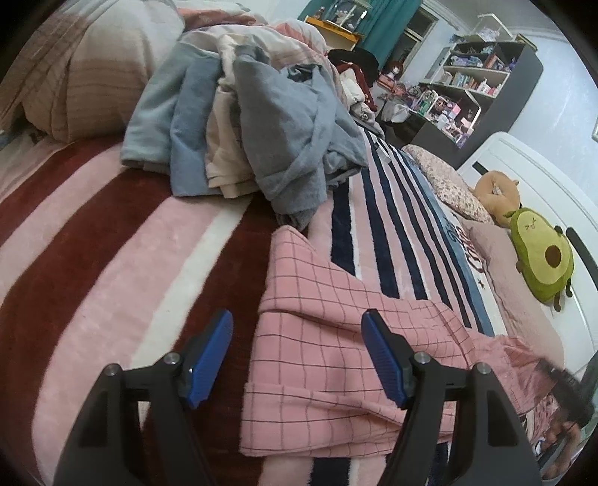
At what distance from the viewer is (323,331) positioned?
149mm

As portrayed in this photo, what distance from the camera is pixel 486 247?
0.566m

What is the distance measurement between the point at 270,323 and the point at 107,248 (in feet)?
0.470

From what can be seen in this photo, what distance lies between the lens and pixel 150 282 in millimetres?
142

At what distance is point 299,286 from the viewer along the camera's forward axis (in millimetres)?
154

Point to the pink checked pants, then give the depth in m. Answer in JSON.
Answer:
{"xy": [329, 351], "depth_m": 0.141}

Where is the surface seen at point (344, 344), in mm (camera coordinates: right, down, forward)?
(33, 65, 150)

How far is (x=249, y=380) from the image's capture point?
0.113 metres

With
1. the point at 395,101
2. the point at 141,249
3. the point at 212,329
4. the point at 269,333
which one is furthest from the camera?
the point at 395,101

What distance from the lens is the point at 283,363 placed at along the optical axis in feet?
0.403

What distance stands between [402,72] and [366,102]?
1223 mm

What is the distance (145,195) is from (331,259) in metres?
0.211

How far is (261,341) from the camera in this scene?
129mm

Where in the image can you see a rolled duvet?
[74,74]

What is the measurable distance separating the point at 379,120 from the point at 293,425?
2357 millimetres

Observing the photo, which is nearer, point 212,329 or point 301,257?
point 212,329

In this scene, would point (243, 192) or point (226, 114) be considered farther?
point (243, 192)

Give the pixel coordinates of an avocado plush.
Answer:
(542, 258)

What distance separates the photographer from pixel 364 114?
1.569 metres

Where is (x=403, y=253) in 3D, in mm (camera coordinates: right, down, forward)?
(174, 2, 351)
